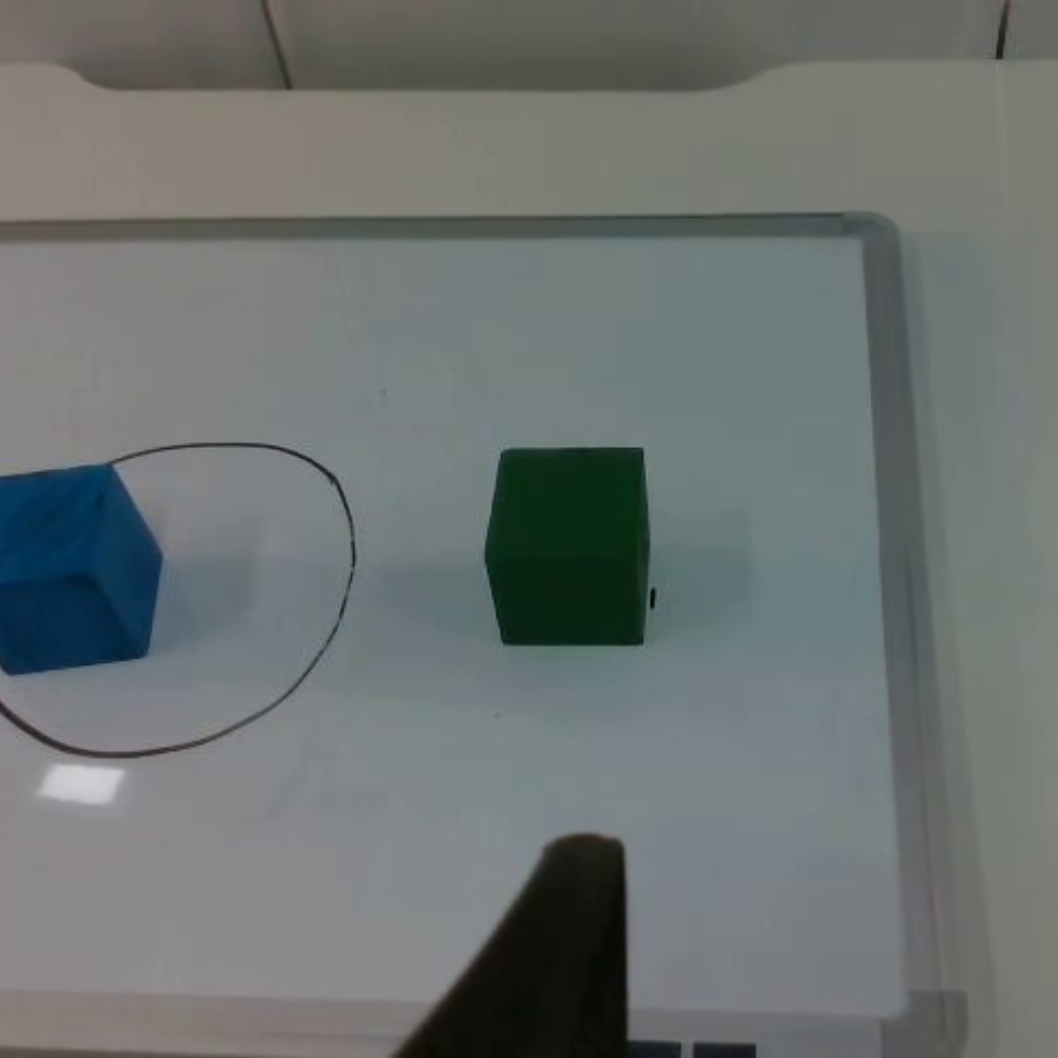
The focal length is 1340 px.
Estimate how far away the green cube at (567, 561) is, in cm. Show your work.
Physical span ≈ 6.7 cm
Edges: (567, 448), (567, 644)
Span in pixels = 644 - 448 = 196 px
Depth = focal length × physical span / span in pixels = 1340 × 6.7 / 196 = 45.8 cm
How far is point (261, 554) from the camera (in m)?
0.50
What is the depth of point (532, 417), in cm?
53.7
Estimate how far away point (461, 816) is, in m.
0.42
